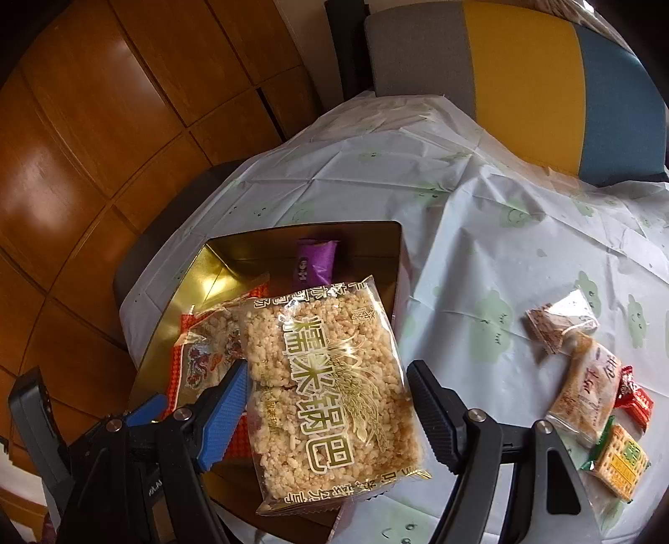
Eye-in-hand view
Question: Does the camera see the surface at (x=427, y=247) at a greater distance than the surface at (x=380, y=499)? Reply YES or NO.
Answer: YES

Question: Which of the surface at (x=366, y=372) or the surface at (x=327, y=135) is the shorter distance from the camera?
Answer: surface at (x=366, y=372)

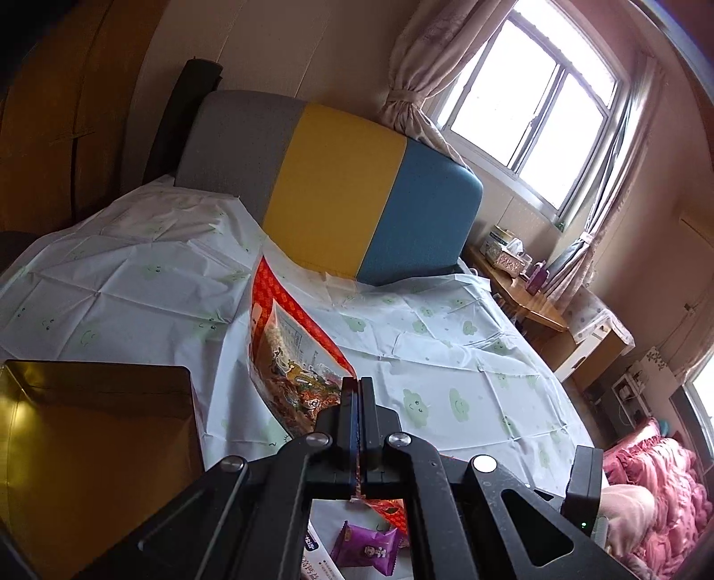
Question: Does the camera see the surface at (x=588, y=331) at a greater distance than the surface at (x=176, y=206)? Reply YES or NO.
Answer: YES

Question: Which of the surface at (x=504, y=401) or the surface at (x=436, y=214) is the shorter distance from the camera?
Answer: surface at (x=504, y=401)

